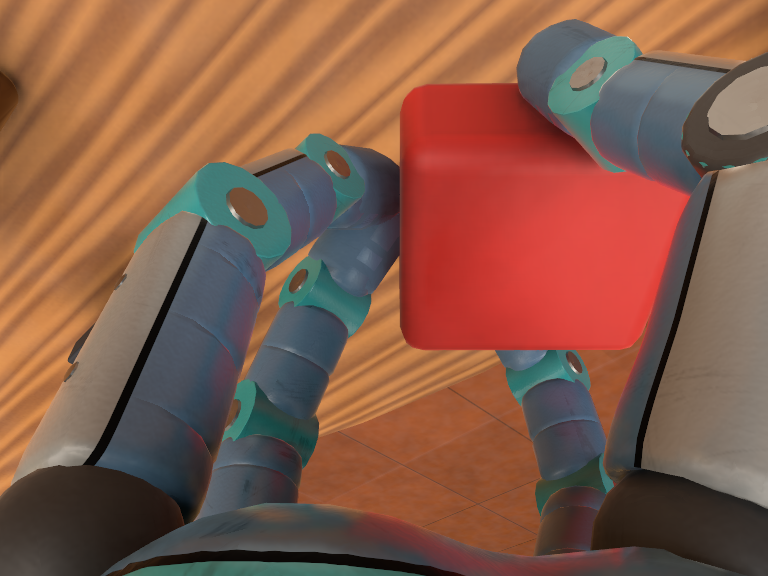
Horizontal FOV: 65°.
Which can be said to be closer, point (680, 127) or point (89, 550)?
point (89, 550)

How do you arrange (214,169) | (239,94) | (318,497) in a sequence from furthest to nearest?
(318,497) > (239,94) > (214,169)

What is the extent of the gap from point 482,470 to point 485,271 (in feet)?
6.845

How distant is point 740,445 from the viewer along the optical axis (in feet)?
0.144

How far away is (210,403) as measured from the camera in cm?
5.7

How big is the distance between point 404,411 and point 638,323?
1.749 meters

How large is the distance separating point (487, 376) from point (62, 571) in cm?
170.7

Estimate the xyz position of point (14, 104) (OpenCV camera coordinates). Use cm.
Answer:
(-16.8, -8.3, 27.5)

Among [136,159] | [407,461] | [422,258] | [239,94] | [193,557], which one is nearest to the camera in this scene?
[193,557]

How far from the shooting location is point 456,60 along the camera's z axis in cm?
26.8

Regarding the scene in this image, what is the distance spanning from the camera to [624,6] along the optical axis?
0.825 feet

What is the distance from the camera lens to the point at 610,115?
3.03 inches

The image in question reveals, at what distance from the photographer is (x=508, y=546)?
2.510 meters

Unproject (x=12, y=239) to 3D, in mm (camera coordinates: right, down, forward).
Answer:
(-211, -27, 344)

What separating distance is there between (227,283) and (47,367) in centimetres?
42.5

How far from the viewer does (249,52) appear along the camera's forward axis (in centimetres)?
26.7

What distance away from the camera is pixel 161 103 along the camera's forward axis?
284mm

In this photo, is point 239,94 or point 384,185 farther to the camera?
point 239,94

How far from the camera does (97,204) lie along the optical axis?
0.326 meters

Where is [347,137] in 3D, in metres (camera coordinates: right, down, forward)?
(-0.018, -0.073, 0.296)

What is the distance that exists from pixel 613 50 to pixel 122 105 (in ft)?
0.853

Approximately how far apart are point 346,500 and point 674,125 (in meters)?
2.320

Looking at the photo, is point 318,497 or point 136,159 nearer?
point 136,159
